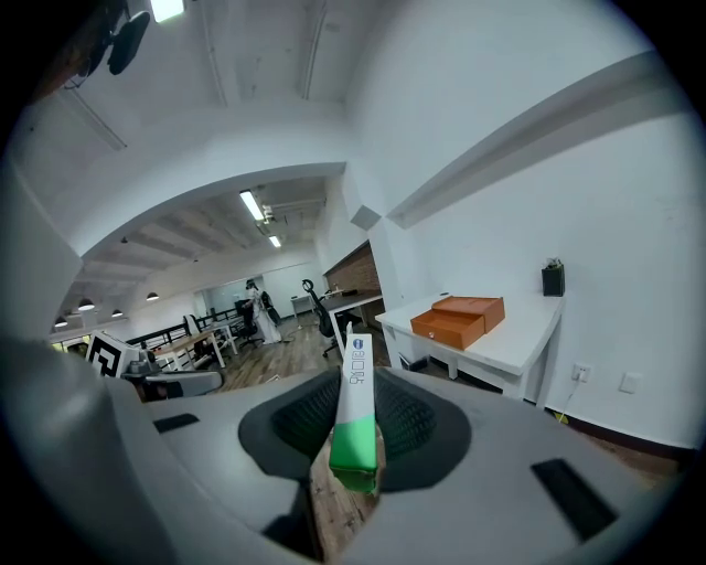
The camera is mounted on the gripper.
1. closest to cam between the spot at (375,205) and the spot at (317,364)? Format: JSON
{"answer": "spot at (375,205)"}
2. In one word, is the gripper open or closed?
Closed
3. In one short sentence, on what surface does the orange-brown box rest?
The orange-brown box rests on a white table beside the wall.
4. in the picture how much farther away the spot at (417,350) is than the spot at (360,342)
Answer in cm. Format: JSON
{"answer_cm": 113}
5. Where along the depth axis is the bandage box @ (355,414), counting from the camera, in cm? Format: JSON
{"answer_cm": 8}
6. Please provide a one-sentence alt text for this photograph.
A gripper holds a slender white and green box in a room with white walls, desks and chairs.
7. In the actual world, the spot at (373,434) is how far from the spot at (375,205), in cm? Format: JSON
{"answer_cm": 120}
